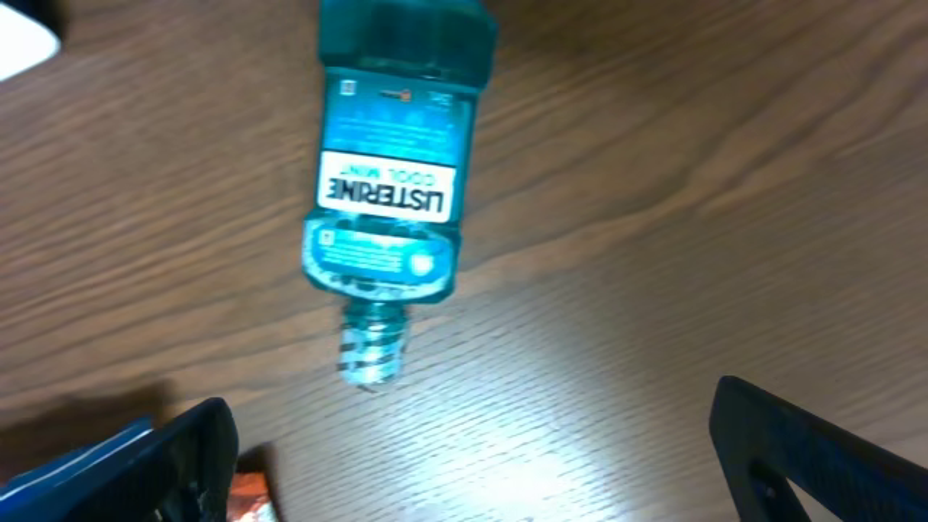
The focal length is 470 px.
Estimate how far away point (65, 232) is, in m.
0.239
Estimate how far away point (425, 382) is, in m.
0.255
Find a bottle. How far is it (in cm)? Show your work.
Location: (403, 48)
Edges: (316, 185), (462, 196)
Apparent span = √((462 - 316)² + (196 - 185)²) = 146 px
Physical span ≈ 6.5 cm
Distance = focal length × physical span / apparent span = 470 × 6.5 / 146 = 20.9 cm
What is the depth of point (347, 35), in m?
0.199
